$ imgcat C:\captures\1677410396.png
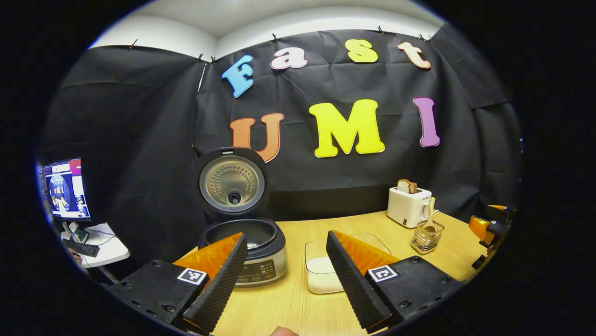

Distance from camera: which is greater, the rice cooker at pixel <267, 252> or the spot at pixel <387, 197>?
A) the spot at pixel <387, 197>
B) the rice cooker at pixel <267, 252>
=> A
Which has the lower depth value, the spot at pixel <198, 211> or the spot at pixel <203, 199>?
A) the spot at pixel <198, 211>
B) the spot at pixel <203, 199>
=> B
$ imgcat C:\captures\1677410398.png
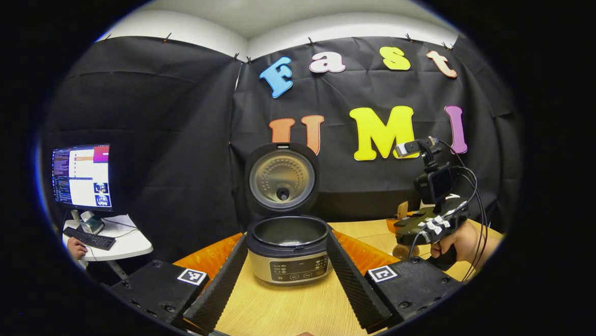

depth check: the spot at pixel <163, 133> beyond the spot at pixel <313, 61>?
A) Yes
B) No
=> B
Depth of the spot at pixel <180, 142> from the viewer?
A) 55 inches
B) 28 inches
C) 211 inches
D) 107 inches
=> B
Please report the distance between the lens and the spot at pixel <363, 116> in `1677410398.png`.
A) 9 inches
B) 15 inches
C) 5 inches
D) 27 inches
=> D
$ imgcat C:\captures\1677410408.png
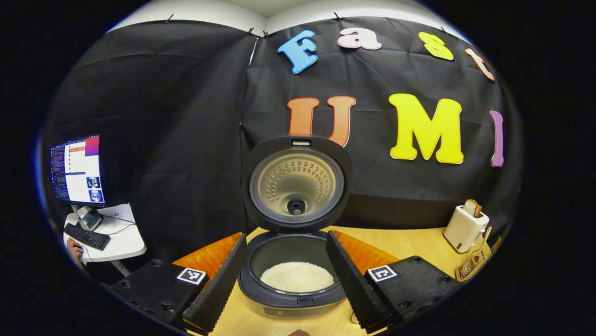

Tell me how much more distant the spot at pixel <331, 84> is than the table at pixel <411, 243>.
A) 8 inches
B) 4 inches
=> A
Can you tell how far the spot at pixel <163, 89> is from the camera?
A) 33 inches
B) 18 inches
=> B
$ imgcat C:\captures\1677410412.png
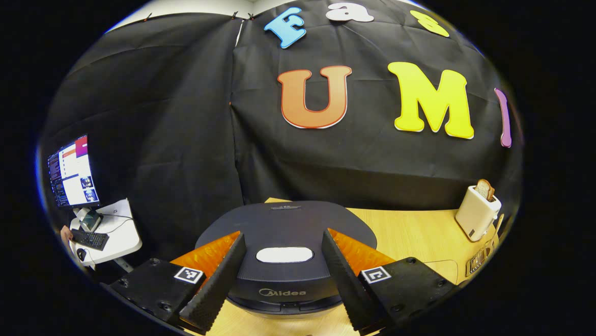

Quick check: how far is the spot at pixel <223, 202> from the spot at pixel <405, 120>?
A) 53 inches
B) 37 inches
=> B
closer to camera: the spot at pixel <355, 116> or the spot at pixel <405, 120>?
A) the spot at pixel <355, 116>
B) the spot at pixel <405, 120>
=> B
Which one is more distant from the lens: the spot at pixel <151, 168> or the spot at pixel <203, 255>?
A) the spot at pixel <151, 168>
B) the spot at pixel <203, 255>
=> A
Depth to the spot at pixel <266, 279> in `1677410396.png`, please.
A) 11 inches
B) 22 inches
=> A
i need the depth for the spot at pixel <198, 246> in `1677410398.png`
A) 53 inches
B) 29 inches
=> B
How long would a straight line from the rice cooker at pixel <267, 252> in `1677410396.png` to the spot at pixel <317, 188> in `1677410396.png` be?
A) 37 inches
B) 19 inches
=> B
